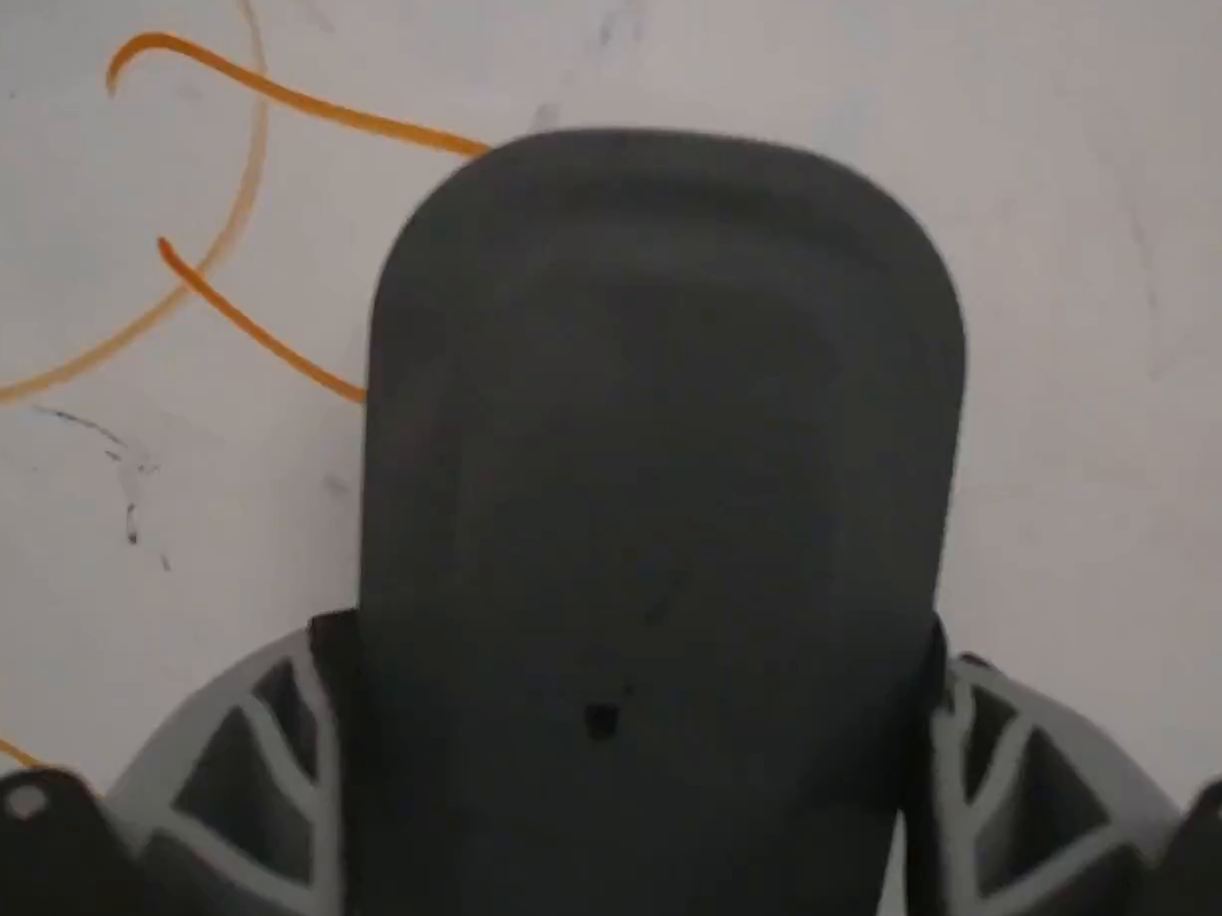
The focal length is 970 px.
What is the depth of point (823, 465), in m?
0.093
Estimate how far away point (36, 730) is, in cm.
13.2
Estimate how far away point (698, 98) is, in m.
0.110
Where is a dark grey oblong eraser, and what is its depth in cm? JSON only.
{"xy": [666, 363], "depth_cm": 9.1}
